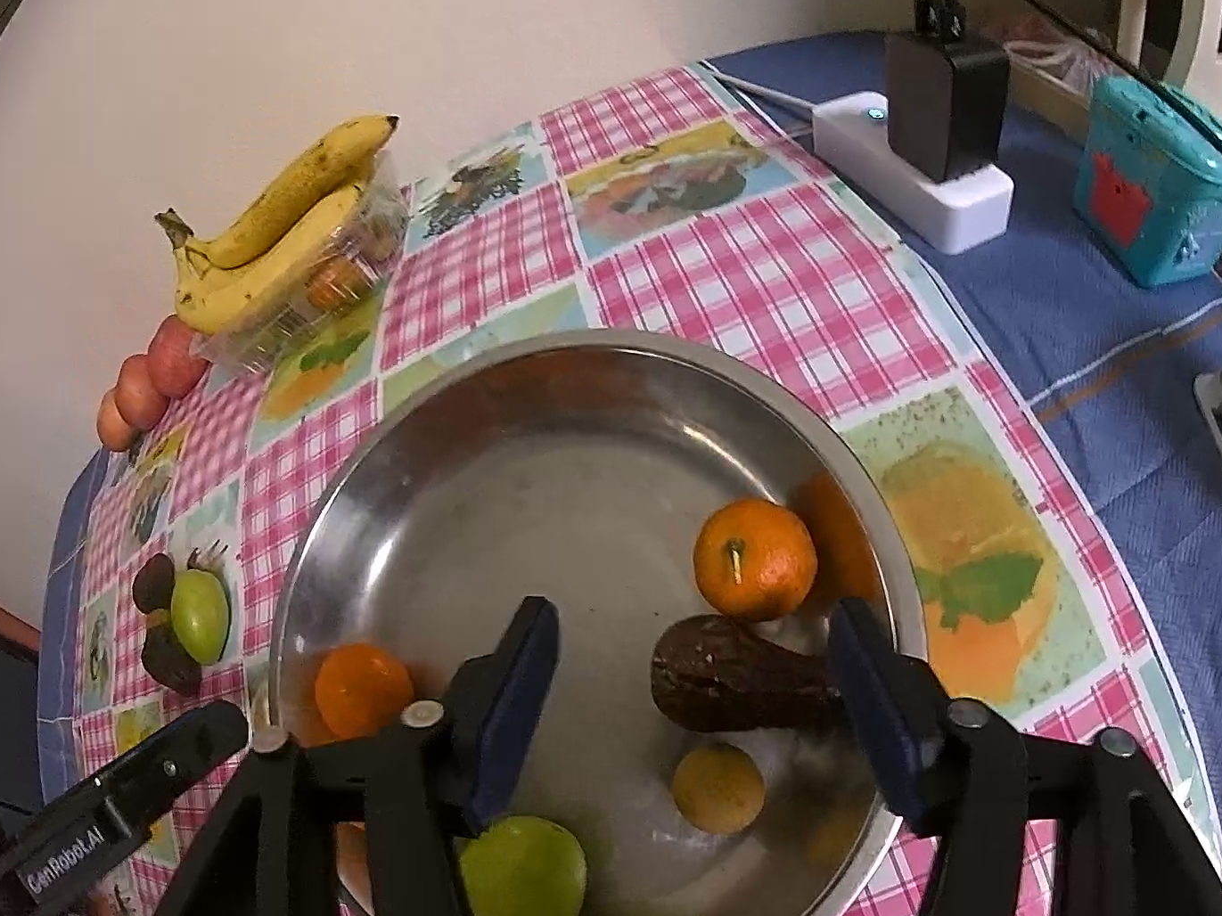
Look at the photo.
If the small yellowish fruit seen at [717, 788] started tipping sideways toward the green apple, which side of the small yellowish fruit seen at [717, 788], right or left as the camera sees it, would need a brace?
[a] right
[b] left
b

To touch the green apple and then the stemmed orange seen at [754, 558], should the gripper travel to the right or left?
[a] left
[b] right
b

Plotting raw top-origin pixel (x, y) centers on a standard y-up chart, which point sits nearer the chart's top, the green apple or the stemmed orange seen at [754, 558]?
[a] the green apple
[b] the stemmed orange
a

